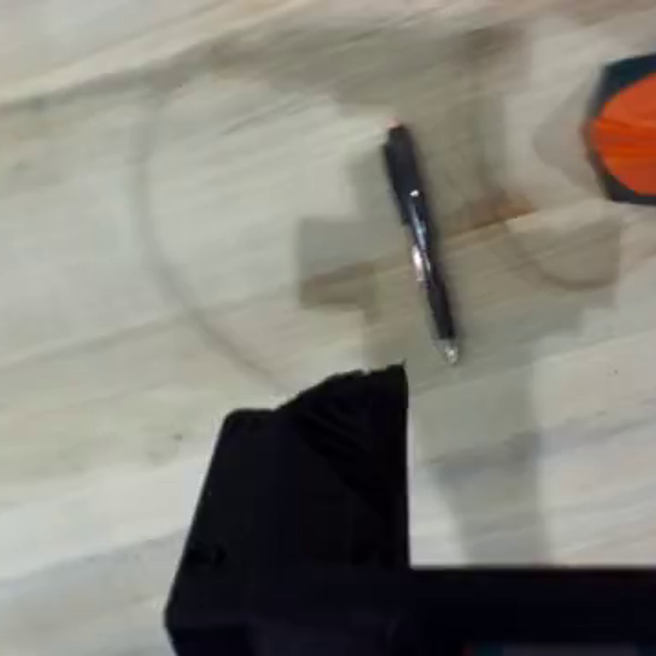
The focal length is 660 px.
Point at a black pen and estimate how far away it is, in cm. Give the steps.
Location: (401, 157)
Edge pixels: (394, 129), (452, 364)
Size in pixels = sqrt((452 - 394)^2 + (364 - 129)^2) = 242 px
True size: about 14.5 cm
Depth = focal length * true size / size in pixels = 660 * 14.5 / 242 = 39.5 cm
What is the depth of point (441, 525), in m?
0.45
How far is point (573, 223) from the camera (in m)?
0.40
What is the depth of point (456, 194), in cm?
38.9
